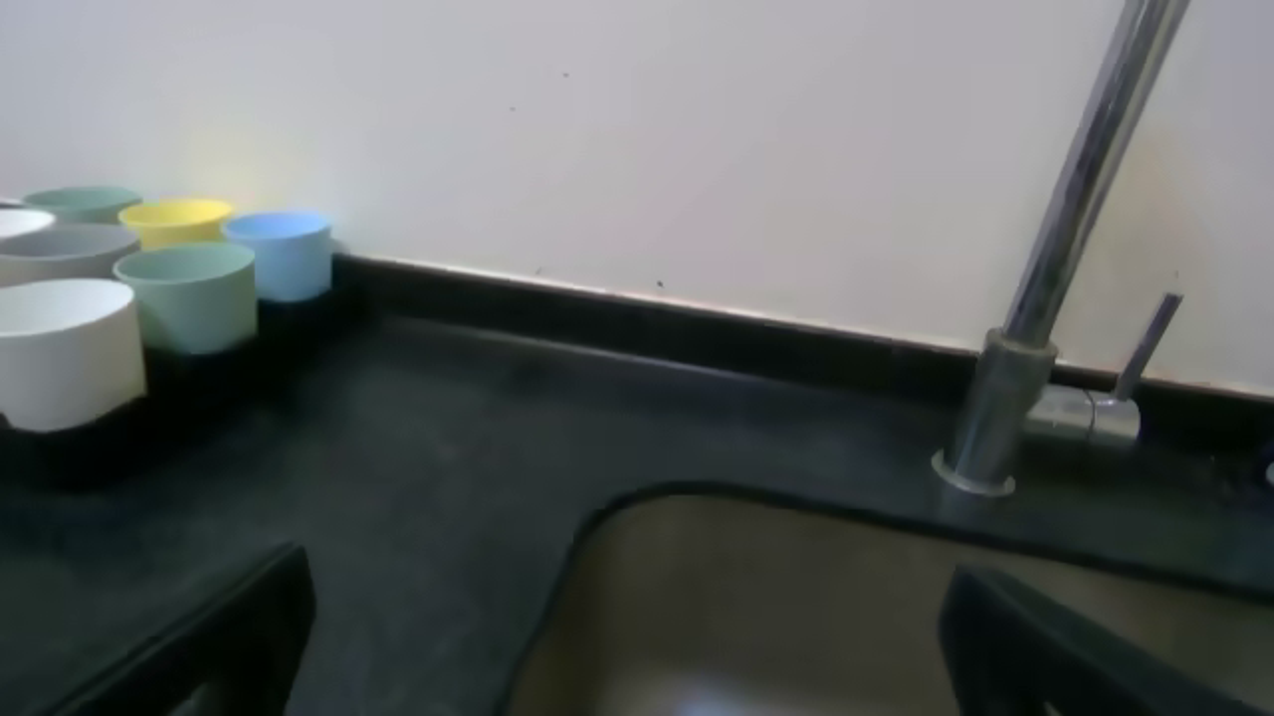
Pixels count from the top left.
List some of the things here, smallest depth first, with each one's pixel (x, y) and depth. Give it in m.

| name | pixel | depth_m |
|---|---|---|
| white cup | [72, 353] | 0.318 |
| metal faucet | [1010, 394] | 0.364 |
| black cup tray | [186, 396] | 0.369 |
| green cup | [194, 299] | 0.380 |
| metal sink | [673, 605] | 0.400 |
| gray cup | [58, 251] | 0.423 |
| blue cup | [293, 249] | 0.461 |
| yellow cup | [176, 221] | 0.503 |
| green cup | [68, 203] | 0.519 |

